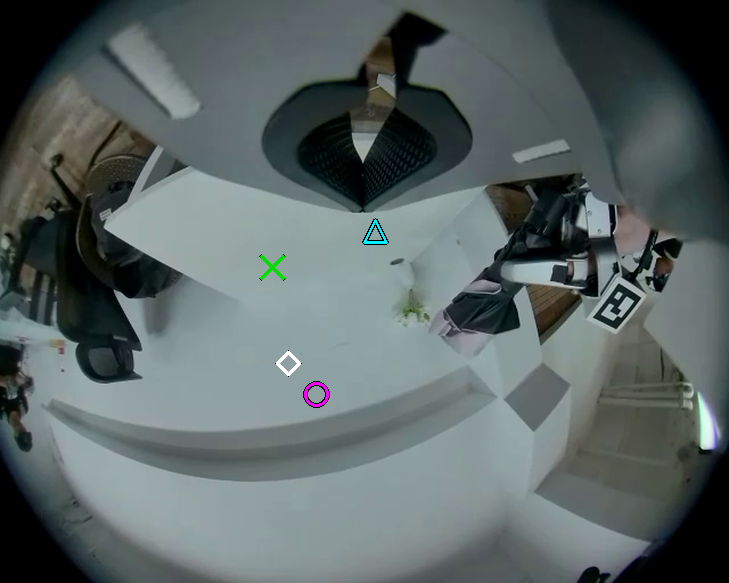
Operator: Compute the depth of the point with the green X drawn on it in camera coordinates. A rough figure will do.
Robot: 0.48m
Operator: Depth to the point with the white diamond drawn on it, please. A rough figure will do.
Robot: 0.64m
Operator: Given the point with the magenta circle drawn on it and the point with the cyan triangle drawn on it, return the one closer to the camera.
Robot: the point with the cyan triangle drawn on it
